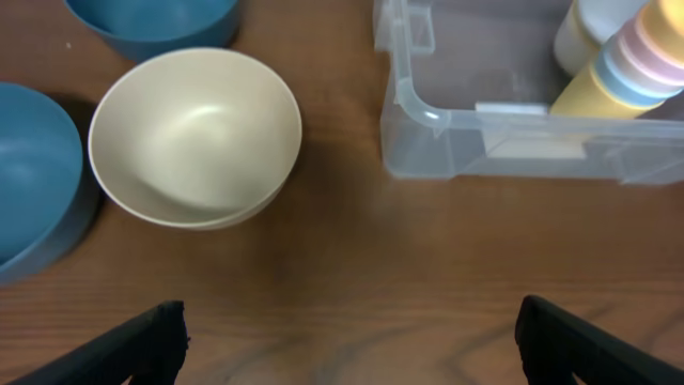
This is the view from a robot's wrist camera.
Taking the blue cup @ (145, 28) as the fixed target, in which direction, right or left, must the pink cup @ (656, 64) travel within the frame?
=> Left.
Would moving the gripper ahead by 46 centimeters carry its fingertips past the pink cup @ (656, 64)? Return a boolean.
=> True
